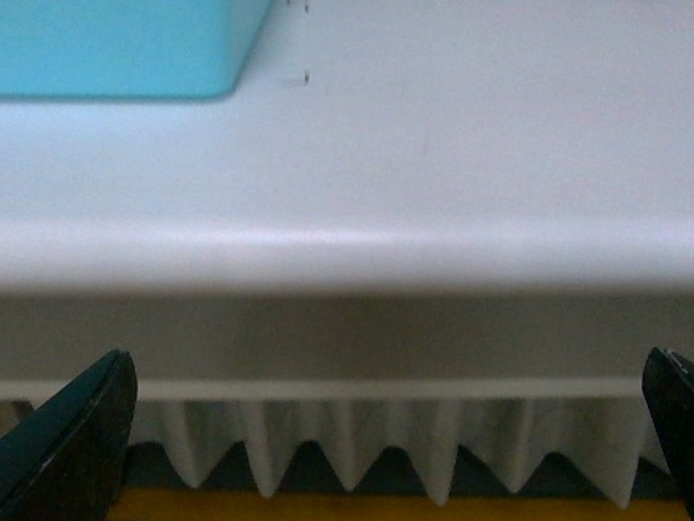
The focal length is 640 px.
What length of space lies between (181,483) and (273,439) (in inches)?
6.29

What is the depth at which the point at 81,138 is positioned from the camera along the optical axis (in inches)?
10.91

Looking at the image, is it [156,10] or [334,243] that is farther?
[156,10]

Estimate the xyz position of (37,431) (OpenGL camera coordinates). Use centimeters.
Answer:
(-3.8, -2.1, -7.8)

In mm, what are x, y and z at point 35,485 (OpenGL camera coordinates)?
(-35, -25, -72)

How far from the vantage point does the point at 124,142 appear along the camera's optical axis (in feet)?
0.91

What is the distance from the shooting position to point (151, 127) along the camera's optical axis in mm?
288

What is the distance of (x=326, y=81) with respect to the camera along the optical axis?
0.34 m

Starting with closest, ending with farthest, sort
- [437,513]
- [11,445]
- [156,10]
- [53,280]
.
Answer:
[11,445]
[53,280]
[156,10]
[437,513]

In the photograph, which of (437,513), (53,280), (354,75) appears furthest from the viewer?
(437,513)

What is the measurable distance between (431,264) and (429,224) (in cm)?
1.5

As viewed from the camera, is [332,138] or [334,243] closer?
[334,243]

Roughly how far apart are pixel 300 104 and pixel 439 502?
2.390 feet

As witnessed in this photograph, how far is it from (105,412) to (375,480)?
879 millimetres

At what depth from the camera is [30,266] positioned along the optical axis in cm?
22.4

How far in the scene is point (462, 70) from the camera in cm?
36.8

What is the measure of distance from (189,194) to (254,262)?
0.04 m

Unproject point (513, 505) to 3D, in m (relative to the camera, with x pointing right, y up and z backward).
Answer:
(0.230, -0.338, -0.904)

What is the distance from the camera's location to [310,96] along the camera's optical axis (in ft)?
1.07

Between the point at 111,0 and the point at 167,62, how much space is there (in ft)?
0.12

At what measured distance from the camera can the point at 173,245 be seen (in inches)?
8.93

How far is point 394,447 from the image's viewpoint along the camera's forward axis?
924 mm

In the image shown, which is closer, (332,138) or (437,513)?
(332,138)
